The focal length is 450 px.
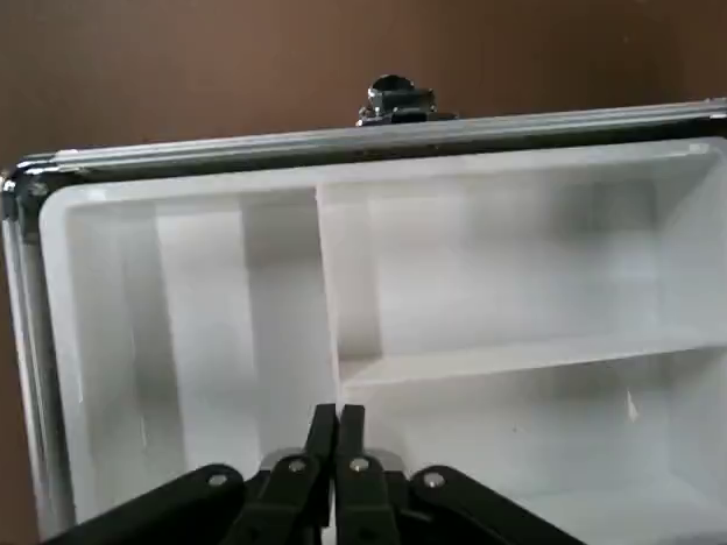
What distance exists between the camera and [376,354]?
0.653 ft

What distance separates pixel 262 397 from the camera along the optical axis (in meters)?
0.196

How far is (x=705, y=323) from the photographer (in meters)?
0.184

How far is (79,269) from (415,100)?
4.90 inches

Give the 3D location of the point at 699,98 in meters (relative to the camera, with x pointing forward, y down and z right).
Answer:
(0.272, -0.105, 0.203)

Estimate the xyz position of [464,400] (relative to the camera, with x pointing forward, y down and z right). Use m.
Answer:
(0.200, 0.057, 0.045)

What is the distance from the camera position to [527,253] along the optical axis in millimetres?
202

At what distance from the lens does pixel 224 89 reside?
0.253 meters

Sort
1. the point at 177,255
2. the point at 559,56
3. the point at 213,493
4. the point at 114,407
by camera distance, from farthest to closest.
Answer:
the point at 559,56
the point at 177,255
the point at 114,407
the point at 213,493

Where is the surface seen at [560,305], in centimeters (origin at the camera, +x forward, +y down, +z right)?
(20.4, 1.5, 9.0)

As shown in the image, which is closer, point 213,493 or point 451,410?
point 213,493

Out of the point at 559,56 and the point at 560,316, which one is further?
the point at 559,56

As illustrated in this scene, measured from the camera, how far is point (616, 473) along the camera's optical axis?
0.206 m

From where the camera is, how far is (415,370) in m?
0.189

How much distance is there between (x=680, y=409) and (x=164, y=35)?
1.053 feet

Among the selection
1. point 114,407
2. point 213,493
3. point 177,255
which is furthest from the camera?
point 177,255

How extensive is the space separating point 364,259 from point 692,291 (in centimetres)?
13.9

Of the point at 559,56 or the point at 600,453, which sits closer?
the point at 600,453

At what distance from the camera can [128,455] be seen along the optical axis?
0.173 m

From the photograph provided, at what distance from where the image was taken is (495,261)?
20.1 centimetres

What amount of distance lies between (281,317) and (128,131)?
0.146 meters

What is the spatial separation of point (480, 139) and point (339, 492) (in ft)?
0.365

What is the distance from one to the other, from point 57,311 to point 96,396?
34mm
